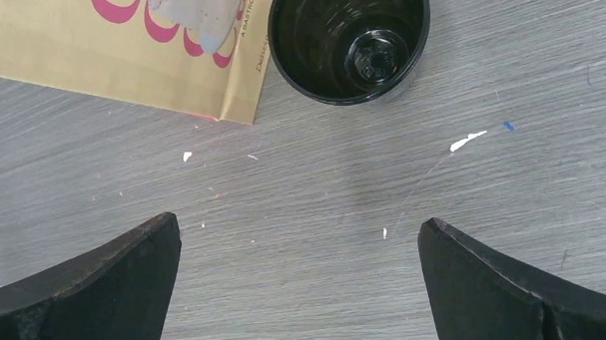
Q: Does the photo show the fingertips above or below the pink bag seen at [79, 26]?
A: Below.
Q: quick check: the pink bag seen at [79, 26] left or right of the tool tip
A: Left.
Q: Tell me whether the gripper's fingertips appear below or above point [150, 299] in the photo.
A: Above.
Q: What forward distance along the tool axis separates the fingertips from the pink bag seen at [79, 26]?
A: 78 mm.
